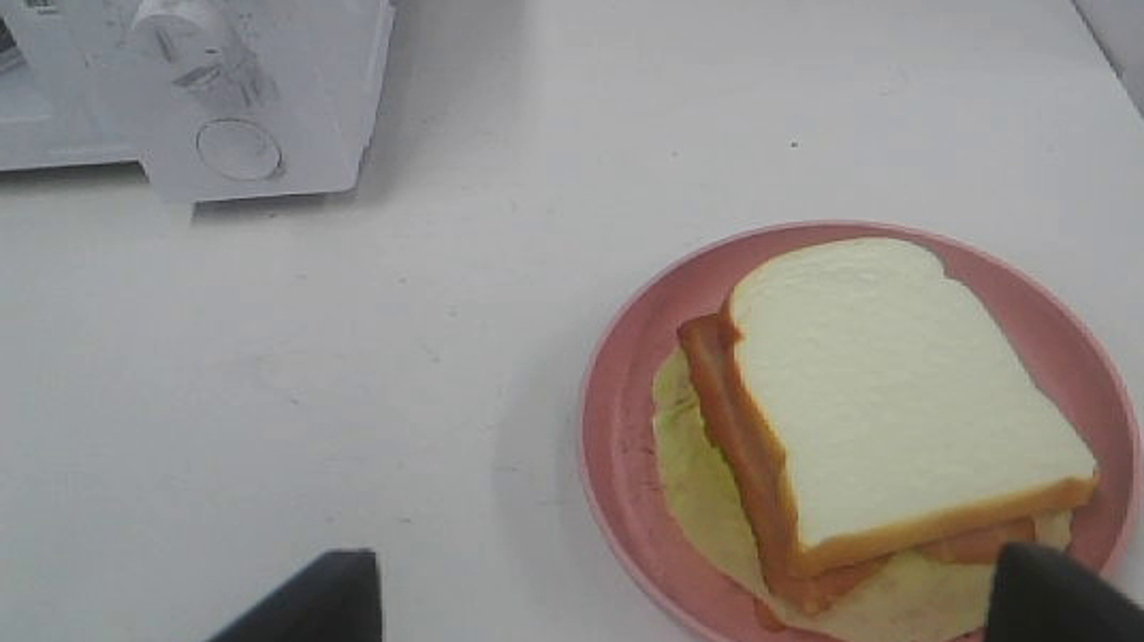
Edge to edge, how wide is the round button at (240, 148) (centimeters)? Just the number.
3.5
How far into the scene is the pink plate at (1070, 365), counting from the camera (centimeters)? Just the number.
42.0
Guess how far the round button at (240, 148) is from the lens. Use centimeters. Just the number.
49.0
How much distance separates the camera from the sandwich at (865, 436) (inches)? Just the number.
14.5
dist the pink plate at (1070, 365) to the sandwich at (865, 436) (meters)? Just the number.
0.106
